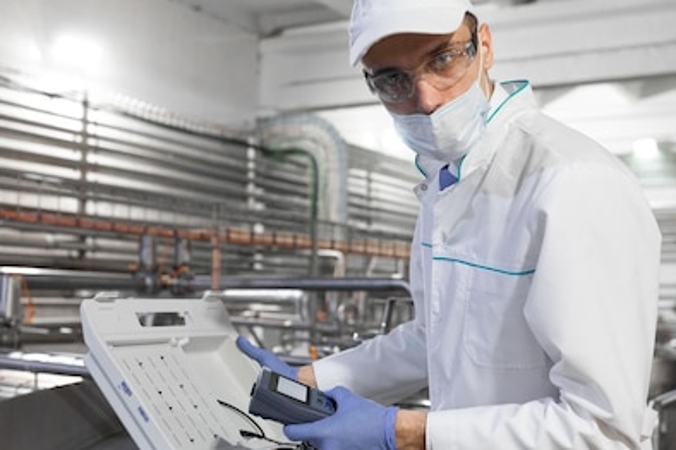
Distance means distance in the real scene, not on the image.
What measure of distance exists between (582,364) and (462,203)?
0.26 meters

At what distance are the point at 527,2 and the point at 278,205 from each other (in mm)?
1970

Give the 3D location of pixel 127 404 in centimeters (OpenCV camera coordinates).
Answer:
(-25, 21, 112)

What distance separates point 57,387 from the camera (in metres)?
1.60

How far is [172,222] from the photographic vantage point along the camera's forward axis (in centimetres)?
521

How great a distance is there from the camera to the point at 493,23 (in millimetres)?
5154

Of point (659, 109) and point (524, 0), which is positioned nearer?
point (524, 0)

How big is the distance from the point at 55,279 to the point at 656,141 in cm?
501

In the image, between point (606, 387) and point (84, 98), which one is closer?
point (606, 387)

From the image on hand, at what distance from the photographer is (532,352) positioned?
3.45 feet

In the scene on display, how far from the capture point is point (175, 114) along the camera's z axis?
5.41 m

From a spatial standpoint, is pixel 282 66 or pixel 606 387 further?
pixel 282 66

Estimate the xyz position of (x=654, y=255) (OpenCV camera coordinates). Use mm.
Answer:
(353, 33, 1028)

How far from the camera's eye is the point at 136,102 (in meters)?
5.11

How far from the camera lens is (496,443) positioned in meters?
0.96

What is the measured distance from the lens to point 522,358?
106 centimetres

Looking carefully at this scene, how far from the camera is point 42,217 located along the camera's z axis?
3.87 m

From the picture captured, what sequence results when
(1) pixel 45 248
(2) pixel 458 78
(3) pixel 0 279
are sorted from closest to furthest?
(2) pixel 458 78, (3) pixel 0 279, (1) pixel 45 248

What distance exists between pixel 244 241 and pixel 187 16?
1.55m

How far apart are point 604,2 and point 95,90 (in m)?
2.67

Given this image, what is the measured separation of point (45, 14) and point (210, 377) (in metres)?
3.77

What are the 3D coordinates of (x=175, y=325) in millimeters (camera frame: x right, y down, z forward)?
(-225, 140, 1317)

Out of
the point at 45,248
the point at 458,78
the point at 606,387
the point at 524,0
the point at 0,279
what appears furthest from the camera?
the point at 524,0
